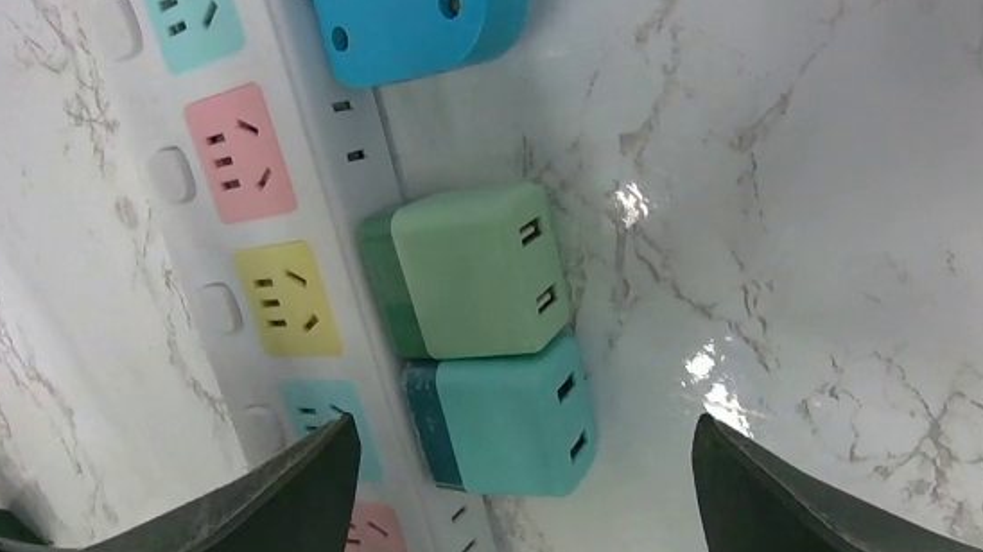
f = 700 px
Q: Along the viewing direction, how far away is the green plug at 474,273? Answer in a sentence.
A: Measured from the camera, the green plug at 474,273 is 17.2 centimetres away.
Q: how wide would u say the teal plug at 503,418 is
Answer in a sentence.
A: The estimated width of the teal plug at 503,418 is 4.9 centimetres.
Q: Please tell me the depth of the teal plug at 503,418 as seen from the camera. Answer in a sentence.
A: The teal plug at 503,418 appears at a camera distance of 18.4 centimetres.
